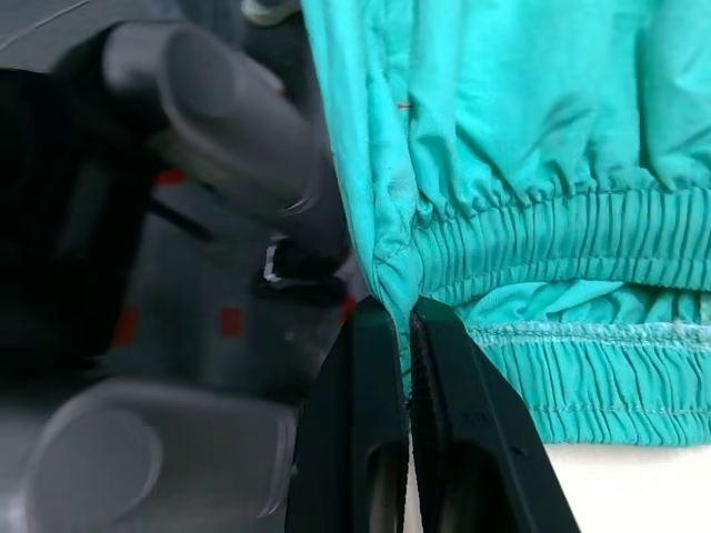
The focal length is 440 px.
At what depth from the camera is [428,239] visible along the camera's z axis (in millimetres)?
109

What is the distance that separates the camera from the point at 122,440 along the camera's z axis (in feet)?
0.722

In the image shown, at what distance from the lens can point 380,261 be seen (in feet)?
0.293

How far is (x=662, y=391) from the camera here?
99mm

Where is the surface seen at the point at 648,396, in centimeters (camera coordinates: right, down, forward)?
(6.6, 2.9, 9.8)

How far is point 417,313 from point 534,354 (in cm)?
3.8

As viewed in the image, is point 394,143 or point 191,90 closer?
point 394,143

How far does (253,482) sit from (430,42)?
0.982 feet

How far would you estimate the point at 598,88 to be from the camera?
0.104m

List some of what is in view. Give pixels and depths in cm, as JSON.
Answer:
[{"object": "gathered waistband", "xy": [557, 228], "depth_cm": 10.5}]

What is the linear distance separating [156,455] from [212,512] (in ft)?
0.250

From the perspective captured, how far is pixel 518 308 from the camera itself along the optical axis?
10.9 centimetres

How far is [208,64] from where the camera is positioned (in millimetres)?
287

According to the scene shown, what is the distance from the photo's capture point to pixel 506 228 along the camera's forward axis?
10.6cm

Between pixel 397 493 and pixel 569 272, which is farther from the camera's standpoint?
pixel 569 272

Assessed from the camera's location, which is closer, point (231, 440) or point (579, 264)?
point (579, 264)

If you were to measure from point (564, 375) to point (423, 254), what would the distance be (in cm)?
4.3

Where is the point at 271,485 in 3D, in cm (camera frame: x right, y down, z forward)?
(-6.1, 16.2, 32.3)
